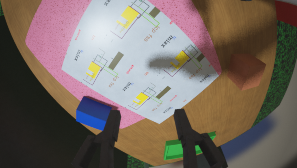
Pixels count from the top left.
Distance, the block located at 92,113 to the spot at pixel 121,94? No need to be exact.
79 millimetres

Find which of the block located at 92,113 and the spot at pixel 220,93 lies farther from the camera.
the spot at pixel 220,93

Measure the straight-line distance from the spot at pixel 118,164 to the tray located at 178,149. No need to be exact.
493 millimetres

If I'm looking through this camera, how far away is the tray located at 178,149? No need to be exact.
441 millimetres

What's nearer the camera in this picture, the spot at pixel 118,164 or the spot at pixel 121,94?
the spot at pixel 121,94

